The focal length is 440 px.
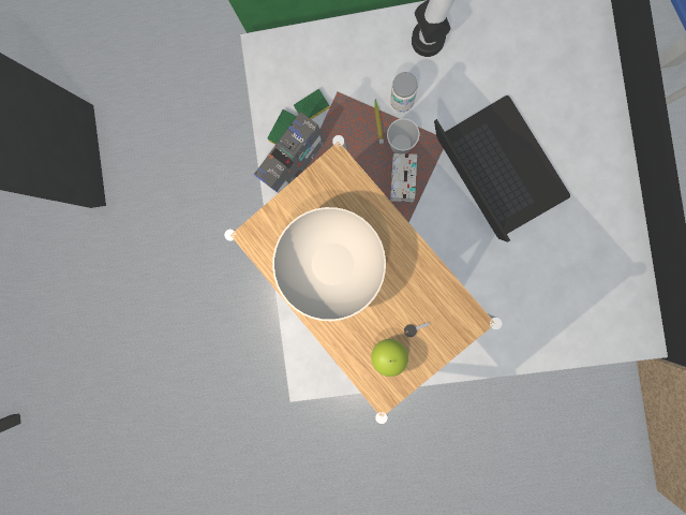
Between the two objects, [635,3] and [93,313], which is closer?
[635,3]

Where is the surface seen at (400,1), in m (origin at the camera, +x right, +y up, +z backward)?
(0.186, 0.827, -1.431)

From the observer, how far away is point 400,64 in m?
1.30

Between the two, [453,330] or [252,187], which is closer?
[453,330]

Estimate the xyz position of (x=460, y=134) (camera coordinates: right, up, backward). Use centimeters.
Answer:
(33.8, 35.4, -127.5)

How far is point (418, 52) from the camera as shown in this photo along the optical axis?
1286 mm

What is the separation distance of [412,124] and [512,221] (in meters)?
0.40

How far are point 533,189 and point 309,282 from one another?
0.79 metres

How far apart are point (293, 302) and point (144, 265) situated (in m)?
1.57

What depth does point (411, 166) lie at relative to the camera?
1.22m

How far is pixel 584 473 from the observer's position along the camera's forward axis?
1925 mm

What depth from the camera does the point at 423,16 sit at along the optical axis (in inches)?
45.99

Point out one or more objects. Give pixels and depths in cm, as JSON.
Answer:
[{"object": "sponge", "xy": [312, 104], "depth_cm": 129.7}, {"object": "jar", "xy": [403, 91], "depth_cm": 117.8}, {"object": "box", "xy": [291, 153], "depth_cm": 115.8}, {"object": "cup", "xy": [402, 135], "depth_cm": 129.6}]

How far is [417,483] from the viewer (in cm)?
197.9

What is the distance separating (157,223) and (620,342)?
190.5 cm

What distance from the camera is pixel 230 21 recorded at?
2.08m

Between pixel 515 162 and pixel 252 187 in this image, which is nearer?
pixel 515 162

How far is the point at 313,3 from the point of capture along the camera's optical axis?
1377 millimetres
